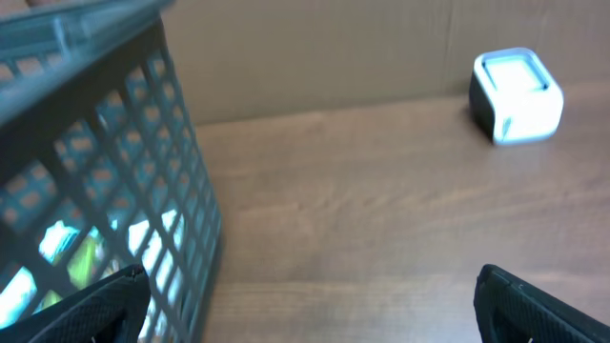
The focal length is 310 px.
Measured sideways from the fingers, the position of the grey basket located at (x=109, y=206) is 4.4 inches left.
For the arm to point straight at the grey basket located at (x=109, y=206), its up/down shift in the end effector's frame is 0.9 inches down.
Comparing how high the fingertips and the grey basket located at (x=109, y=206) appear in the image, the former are lower.
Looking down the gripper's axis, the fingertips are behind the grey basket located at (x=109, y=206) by 3.1 inches.
